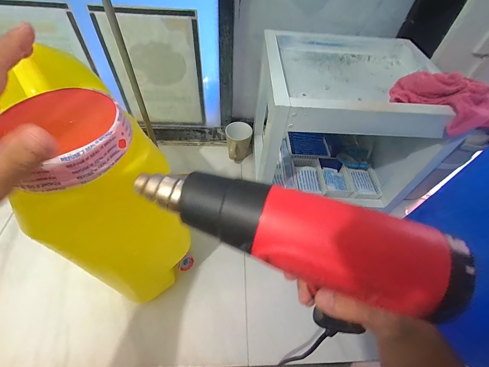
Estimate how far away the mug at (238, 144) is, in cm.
75.9
